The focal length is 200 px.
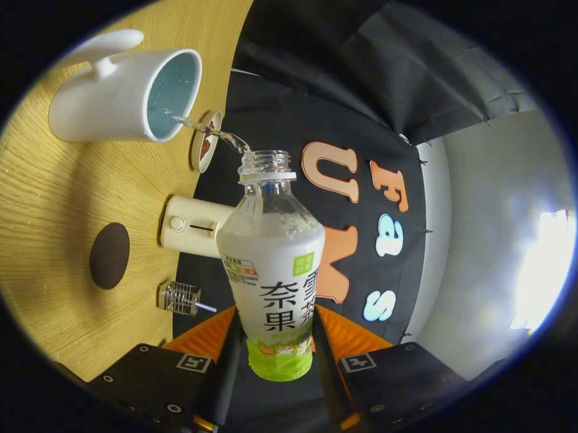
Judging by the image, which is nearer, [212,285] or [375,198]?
[212,285]

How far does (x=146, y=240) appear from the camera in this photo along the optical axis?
0.322 meters

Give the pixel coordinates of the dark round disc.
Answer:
(109, 255)

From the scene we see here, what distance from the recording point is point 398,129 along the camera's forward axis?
3.421ft

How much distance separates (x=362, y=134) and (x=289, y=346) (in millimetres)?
1070

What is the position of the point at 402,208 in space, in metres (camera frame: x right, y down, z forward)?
(0.609, -0.052, 0.970)

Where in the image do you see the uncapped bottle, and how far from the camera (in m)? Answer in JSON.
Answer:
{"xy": [274, 265], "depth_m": 0.083}

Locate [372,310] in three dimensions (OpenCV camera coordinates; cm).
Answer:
(39.4, 49.4, 79.3)

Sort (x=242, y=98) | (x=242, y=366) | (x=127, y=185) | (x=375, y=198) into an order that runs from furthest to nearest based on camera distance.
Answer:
(x=375, y=198)
(x=242, y=98)
(x=242, y=366)
(x=127, y=185)

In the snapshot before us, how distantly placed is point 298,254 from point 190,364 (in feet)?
0.249

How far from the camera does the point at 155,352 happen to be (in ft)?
0.189

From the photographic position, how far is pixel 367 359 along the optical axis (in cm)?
6.2

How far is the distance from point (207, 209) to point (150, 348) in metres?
0.345

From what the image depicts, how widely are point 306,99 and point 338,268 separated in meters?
0.875

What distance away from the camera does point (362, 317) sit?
30.14 inches

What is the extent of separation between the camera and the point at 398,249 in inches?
35.69

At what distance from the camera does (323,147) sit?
2.640ft

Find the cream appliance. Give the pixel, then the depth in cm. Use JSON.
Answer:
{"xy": [189, 225], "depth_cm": 36.3}

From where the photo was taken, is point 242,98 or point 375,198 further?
point 375,198

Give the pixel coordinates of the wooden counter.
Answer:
(43, 196)

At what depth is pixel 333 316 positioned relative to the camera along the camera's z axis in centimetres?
11.5

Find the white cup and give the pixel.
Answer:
(123, 94)
